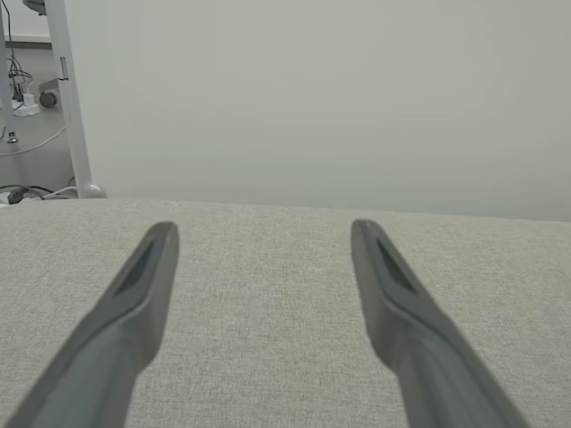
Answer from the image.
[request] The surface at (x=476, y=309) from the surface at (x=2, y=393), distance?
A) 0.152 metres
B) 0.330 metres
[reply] B
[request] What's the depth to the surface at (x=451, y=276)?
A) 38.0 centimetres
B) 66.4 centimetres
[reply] A
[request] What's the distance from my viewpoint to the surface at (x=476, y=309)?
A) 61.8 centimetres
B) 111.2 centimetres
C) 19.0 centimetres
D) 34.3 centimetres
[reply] D
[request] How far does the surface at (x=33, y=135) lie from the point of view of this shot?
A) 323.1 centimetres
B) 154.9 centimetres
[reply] B
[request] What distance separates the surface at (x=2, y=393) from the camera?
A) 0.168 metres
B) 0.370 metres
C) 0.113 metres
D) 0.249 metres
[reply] D
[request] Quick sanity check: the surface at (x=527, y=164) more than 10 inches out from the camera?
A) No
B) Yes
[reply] B
